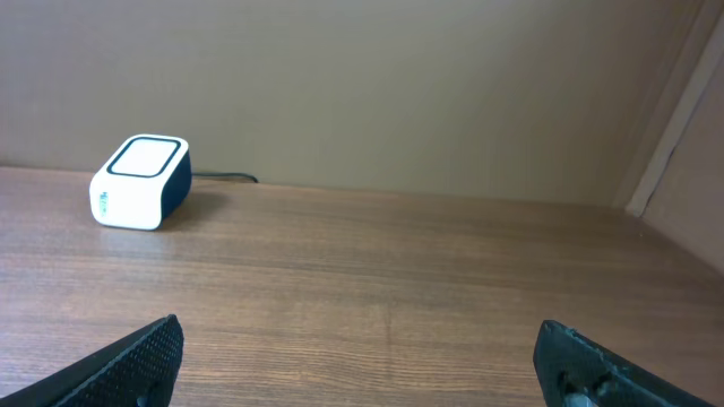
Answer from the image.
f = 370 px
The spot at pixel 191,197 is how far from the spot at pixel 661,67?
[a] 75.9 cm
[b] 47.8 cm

[a] 75.9 cm

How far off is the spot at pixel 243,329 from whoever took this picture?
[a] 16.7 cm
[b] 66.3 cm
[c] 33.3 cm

[c] 33.3 cm

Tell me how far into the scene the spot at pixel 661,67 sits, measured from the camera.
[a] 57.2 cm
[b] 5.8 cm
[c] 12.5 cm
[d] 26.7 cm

[a] 57.2 cm

